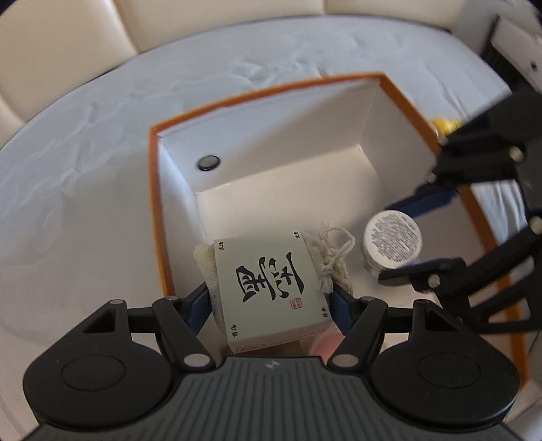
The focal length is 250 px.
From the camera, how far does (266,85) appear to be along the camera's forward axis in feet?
1.133

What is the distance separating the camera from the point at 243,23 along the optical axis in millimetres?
442

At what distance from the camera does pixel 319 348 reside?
0.665ft

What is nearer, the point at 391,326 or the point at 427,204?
the point at 391,326

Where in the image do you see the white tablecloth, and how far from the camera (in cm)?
[85,153], 34.3 cm

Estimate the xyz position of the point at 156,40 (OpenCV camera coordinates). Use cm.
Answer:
(-27.1, -43.6, 42.7)

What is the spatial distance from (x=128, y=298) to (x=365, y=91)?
1.070ft

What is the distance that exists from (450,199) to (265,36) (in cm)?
47.4

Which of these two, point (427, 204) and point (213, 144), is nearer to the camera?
point (427, 204)

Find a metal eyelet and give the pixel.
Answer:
(209, 163)

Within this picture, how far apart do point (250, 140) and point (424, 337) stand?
8.41 inches

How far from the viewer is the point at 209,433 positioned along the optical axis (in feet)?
0.122

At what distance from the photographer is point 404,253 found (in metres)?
0.141

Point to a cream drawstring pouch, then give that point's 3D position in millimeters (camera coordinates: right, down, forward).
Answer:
(334, 258), at (34, 17, 138)

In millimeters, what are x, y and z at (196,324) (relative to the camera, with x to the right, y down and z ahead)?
(-35, 46, 109)

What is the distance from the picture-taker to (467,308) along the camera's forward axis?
0.310 ft

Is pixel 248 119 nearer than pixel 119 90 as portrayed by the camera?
Yes

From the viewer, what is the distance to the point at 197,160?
22.9 cm

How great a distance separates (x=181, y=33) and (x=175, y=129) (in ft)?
1.502

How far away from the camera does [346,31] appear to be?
0.407 m
